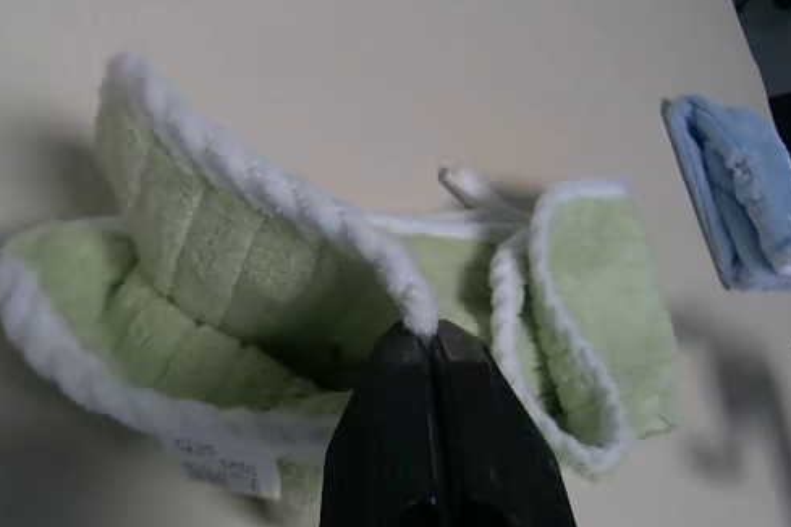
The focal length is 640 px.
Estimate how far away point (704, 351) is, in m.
0.438
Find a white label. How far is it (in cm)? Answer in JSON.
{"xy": [236, 467], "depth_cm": 13.4}
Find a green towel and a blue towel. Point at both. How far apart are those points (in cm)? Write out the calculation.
Green towel: at (211, 316), depth ≈ 14.2 cm
Blue towel: at (746, 193), depth ≈ 47.0 cm
Offset in the image plane ≈ 32.5 cm
Depth offset = 47.0 - 14.2 = 32.8 cm
Total distance = √(offset in the image plane² + depth offset²) = √(32.5² + 32.8²) = 46.2 cm
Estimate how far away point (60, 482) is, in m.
0.159
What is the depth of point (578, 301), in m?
0.269
